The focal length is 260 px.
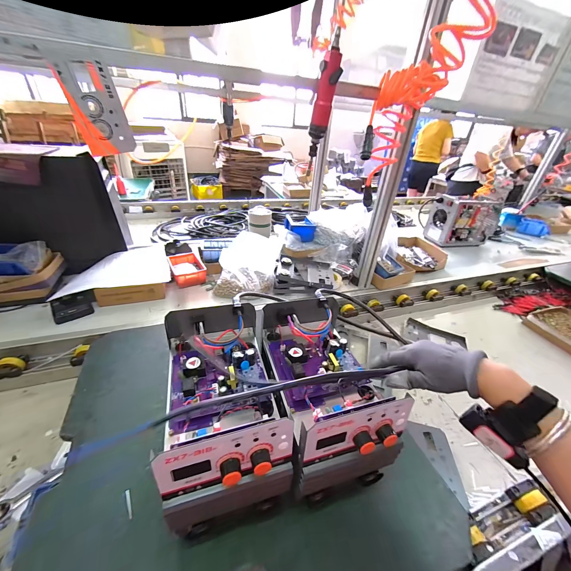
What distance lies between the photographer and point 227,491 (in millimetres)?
322

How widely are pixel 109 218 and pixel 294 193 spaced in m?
1.286

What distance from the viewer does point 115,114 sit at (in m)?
0.464

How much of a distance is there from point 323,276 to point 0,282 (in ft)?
2.870

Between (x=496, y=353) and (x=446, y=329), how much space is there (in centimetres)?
15.4

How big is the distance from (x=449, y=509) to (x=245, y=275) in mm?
644

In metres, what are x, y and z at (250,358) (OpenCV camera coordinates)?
(-0.055, 0.115, 0.414)

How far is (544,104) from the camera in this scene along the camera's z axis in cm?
74.2

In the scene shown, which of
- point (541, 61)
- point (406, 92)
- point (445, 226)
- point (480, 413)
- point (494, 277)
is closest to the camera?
point (480, 413)

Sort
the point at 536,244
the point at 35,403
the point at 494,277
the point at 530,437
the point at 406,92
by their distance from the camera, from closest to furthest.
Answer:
the point at 530,437, the point at 406,92, the point at 35,403, the point at 494,277, the point at 536,244

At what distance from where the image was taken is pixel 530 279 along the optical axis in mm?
1196

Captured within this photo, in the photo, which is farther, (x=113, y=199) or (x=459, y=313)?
(x=459, y=313)

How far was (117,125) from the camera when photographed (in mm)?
473

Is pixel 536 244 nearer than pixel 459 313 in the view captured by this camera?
No

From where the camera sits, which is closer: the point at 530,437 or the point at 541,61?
the point at 530,437

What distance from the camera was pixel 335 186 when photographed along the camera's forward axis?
7.202 ft

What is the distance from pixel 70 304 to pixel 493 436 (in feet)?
2.933

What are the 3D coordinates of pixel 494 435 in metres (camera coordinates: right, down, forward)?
(0.250, 0.180, 0.316)

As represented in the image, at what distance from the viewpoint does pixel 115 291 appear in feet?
2.392

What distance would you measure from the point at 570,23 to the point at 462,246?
88.9 cm

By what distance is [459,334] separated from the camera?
868 millimetres

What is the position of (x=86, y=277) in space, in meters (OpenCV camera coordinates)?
(-0.574, -0.024, 0.762)

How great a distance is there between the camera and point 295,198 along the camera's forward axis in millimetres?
1857
